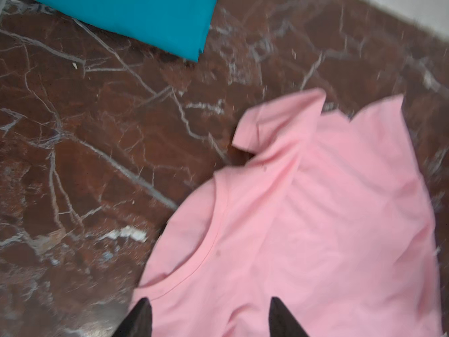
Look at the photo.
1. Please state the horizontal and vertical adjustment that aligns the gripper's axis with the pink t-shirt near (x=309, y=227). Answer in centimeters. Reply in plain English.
You'd move 15.1 centimeters to the right and 11.6 centimeters down.
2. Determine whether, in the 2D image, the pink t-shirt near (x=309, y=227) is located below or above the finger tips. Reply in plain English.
The pink t-shirt near (x=309, y=227) appears above the finger tips in the 2D image.
